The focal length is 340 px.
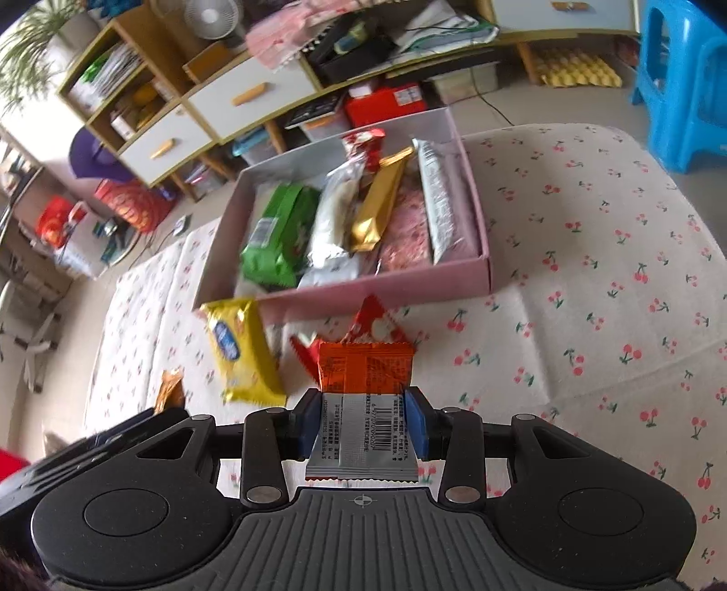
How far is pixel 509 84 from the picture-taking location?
82.5 cm

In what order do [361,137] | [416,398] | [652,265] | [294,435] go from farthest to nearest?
[361,137] → [652,265] → [416,398] → [294,435]

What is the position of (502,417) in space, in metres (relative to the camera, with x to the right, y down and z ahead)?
(0.086, 0.064, 0.193)

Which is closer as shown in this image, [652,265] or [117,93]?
[652,265]

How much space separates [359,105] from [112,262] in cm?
142.9

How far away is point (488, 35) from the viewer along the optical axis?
613mm

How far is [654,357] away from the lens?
16.3 centimetres

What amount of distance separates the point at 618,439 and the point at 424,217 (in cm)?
21.3

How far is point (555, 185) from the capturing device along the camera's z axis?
0.825 feet

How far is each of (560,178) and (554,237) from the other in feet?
0.24

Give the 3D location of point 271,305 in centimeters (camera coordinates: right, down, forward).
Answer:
(-7.3, -0.7, 25.9)

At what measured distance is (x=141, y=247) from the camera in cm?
129.0

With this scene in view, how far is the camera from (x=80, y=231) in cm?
121.6

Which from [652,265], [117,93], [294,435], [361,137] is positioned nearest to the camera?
[294,435]

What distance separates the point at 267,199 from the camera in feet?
1.12

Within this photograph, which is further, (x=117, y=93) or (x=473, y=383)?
(x=117, y=93)

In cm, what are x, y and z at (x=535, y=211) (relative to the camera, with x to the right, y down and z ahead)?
(14.3, -8.6, 24.8)

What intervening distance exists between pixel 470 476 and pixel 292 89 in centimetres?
104.1

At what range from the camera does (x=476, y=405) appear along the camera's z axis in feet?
0.67

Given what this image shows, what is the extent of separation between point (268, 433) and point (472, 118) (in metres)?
0.99

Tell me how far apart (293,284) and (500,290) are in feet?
0.55

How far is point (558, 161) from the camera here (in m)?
0.26

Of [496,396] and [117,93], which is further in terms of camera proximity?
[117,93]
